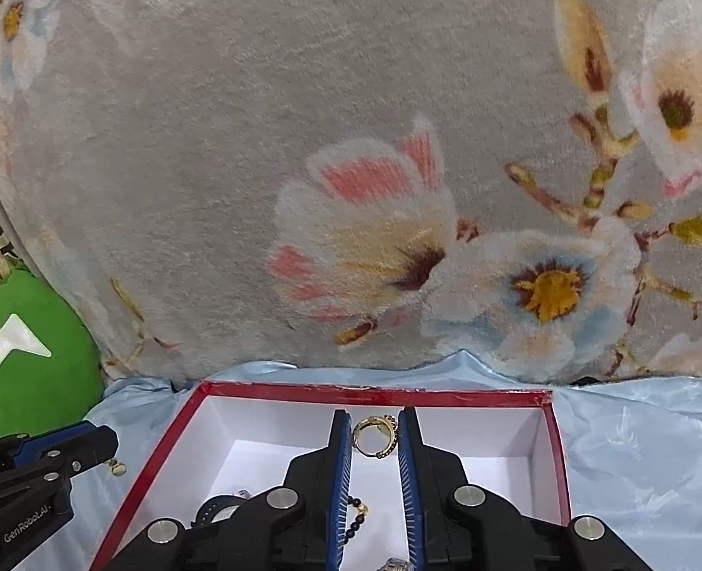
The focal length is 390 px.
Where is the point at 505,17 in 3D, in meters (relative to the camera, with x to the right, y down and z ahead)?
(0.098, -0.183, 0.202)

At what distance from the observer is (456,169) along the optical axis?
0.278 metres

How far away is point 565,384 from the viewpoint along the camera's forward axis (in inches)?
15.38

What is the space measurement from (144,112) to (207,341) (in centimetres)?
27.8

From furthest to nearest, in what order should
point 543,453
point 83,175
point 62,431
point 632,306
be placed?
point 83,175 → point 632,306 → point 543,453 → point 62,431

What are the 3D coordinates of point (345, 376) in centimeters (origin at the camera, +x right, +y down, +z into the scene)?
(-0.7, 9.9, 42.1)

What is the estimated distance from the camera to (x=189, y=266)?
0.390 metres

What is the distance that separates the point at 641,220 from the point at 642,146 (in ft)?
0.218

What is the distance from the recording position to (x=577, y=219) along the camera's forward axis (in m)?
0.272

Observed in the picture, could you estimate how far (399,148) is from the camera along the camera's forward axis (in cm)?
27.6

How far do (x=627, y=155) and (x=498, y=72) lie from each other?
116 millimetres

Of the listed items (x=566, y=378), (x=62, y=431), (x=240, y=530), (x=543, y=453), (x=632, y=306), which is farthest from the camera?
(x=566, y=378)

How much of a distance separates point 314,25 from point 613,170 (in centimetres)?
24.1

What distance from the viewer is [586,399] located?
322 mm

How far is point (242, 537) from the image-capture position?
2.40 inches

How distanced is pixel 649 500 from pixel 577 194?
0.277 metres

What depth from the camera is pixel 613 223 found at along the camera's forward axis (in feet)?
0.872

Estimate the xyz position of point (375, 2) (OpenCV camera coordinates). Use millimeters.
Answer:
(13, -192, 213)

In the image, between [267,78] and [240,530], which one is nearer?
[240,530]

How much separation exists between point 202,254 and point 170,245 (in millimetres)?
39

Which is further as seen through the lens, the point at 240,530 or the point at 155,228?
the point at 155,228

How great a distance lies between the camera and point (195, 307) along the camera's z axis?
42.5 cm

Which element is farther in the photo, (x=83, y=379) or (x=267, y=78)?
(x=83, y=379)
